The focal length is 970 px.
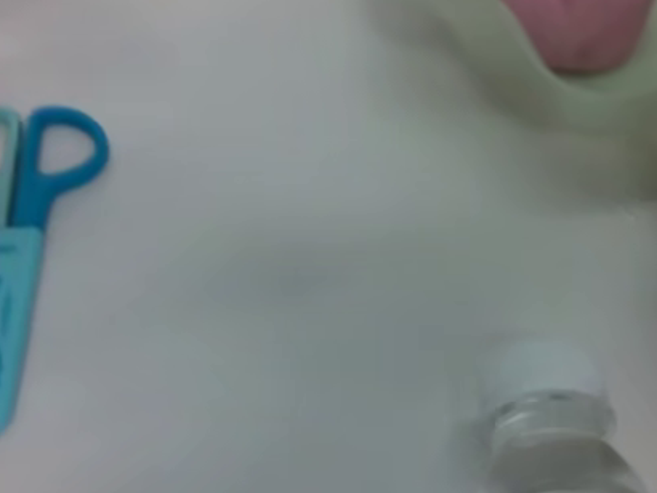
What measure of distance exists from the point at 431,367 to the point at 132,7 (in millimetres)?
191

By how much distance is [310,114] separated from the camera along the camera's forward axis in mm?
343

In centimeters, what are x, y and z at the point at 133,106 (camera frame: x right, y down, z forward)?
(-6.7, -4.8, 34.4)

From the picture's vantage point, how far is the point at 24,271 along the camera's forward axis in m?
0.29

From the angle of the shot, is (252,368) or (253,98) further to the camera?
(253,98)

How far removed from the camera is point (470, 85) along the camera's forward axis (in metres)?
0.35

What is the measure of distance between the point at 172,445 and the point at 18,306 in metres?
0.06

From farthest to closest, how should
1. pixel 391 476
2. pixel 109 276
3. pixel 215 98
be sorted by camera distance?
pixel 215 98
pixel 109 276
pixel 391 476

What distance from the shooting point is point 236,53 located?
1.190 ft

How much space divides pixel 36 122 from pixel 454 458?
0.585 ft

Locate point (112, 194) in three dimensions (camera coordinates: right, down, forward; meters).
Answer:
(-0.069, -0.016, 0.317)

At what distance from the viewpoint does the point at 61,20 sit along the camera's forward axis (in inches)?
14.65

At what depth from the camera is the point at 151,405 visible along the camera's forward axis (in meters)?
0.27

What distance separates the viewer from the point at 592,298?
0.29m

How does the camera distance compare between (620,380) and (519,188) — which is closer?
(620,380)

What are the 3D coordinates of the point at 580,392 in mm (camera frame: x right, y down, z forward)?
(65, 38, 245)

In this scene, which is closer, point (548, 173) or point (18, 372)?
point (18, 372)

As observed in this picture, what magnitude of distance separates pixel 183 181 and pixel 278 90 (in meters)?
0.05

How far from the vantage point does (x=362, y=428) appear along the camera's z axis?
0.865ft

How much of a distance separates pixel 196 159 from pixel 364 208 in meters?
0.06

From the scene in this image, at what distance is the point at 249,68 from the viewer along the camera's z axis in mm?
358

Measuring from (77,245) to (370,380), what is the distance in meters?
0.10

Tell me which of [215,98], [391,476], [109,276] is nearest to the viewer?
[391,476]
